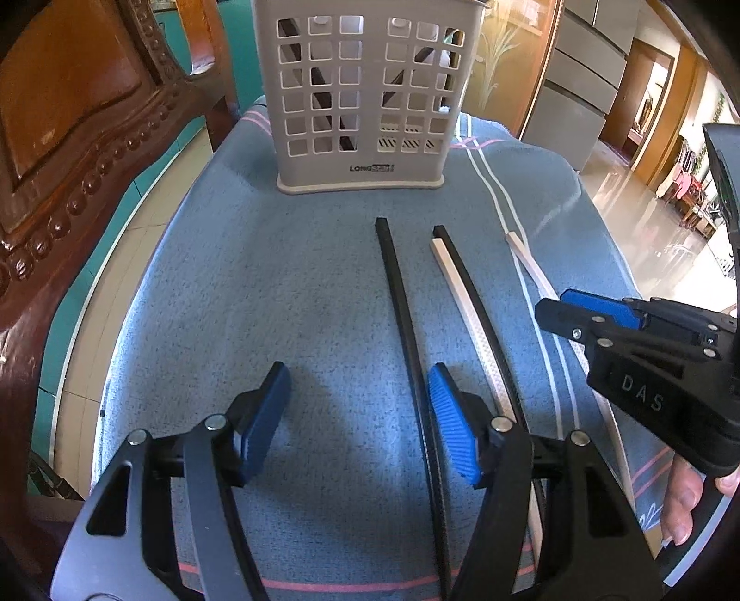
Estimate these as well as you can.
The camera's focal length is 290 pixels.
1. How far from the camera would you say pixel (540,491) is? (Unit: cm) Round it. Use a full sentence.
In camera coordinates, pixel (540,491) has a depth of 9 centimeters.
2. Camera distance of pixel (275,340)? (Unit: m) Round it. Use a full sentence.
From where the picture was taken, pixel (275,340) is about 0.13 meters away.
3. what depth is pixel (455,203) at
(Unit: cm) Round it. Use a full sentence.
From where the picture was taken, pixel (455,203) is about 20 centimeters away.
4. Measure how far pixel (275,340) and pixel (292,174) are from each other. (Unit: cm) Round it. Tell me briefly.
Straight-line distance, pixel (275,340) to pixel (292,174): 13 centimeters.
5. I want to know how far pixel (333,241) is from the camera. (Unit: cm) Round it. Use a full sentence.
The range from the camera to pixel (333,241) is 17 centimeters.
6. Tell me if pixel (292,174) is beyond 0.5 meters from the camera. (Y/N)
N
